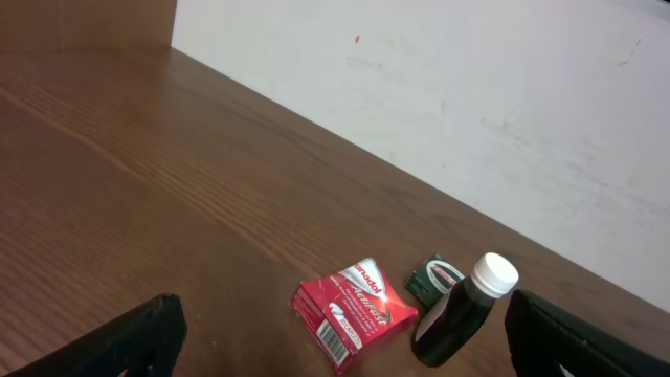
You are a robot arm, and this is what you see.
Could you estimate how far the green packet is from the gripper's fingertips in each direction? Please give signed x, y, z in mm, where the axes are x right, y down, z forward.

(106, 59, 267)

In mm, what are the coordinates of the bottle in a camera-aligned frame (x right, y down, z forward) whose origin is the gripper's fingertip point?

(96, 71, 179)

